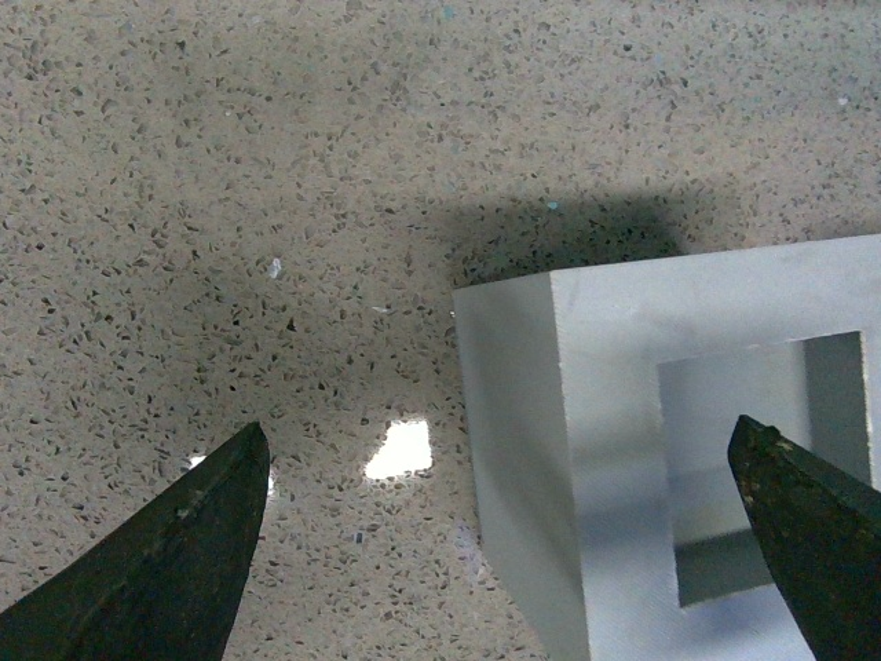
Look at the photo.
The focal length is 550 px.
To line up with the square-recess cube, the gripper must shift right.
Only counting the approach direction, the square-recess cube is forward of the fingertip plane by seven millimetres.
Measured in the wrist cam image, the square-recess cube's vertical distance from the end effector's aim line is nine millimetres up.
